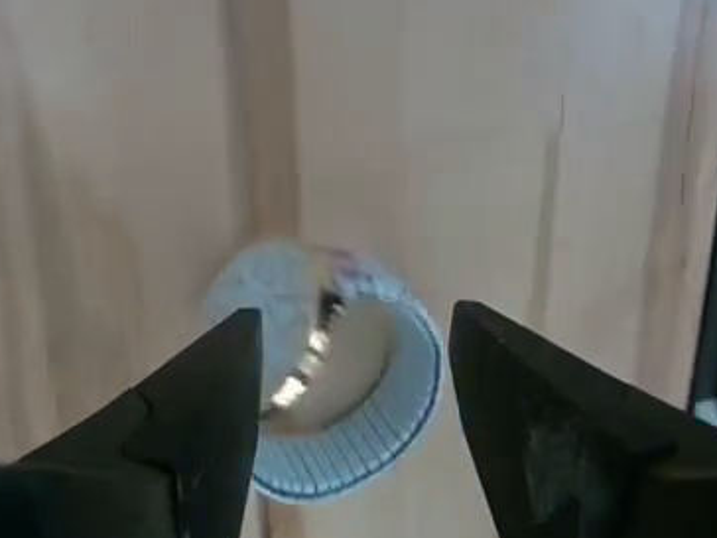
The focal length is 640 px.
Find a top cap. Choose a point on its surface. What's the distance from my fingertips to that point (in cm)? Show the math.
Where the fingertips would meet: pixel (364, 330), depth: about 11.0 cm
Top cap: pixel (322, 470), depth: about 16.2 cm
Ahead = object depth - fingertip depth = 16.2 - 11.0 = 5.2 cm
Right of the fingertips: about -0.6 cm
Down from the fingertips: about 4.5 cm
Total distance = sqrt(ahead^2 + right^2 + down^2) = sqrt(5.2^2 + (-0.6)^2 + 4.5^2) = 6.9 cm
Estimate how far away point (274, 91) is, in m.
0.154
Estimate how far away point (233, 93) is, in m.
0.151
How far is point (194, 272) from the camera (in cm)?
16.2
